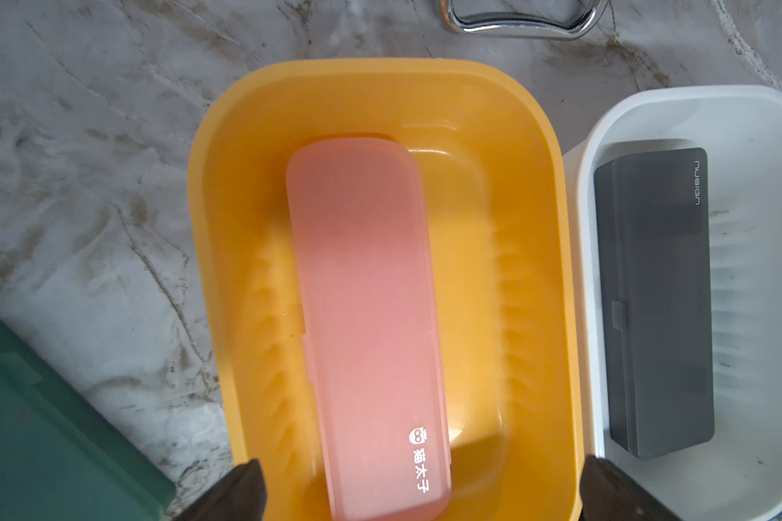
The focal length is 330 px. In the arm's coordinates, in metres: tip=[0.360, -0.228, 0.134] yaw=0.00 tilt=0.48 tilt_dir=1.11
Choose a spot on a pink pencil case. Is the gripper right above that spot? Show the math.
Pink pencil case: at (370, 332)
Where the gripper would land: (384, 379)
Offset right in the picture ≈ -0.008 m
Offset up in the picture ≈ 0.026 m
Picture right, in the arm's axes = (cos(yaw), sin(yaw)) = (cos(0.00), sin(0.00)) = (1.000, 0.000)
Picture up, in the arm's axes = (-sin(yaw), cos(yaw)) = (0.000, 1.000)
Move = offset right · picture right + offset up · picture up = -0.008 · (1.000, 0.000) + 0.026 · (0.000, 1.000) = (-0.008, 0.026) m
Goal = tip + move = (0.360, -0.228) + (-0.008, 0.026) = (0.352, -0.202) m
Length of the move = √((-0.008)² + 0.026²) = 0.027 m
Lined up (within 0.02 m)? 0.027 ≥ 0.02, so no
